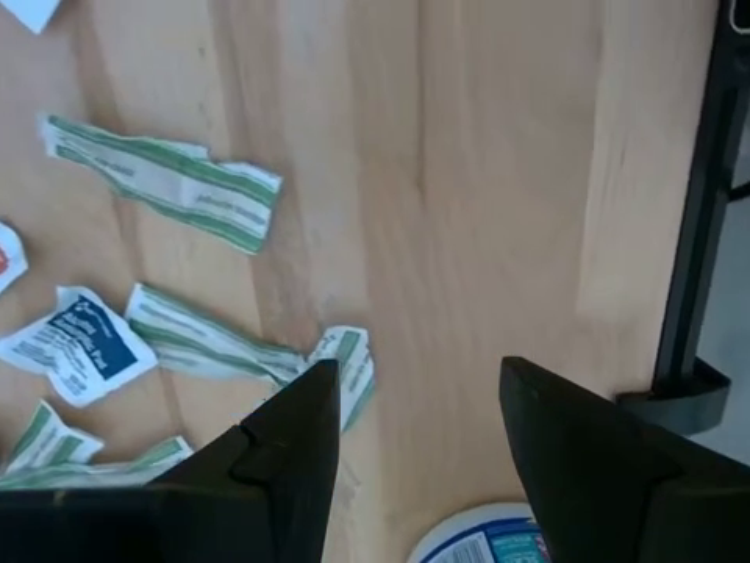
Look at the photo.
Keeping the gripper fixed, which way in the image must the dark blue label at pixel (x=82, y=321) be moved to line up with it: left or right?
Right.

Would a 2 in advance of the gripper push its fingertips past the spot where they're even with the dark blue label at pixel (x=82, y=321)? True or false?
False.

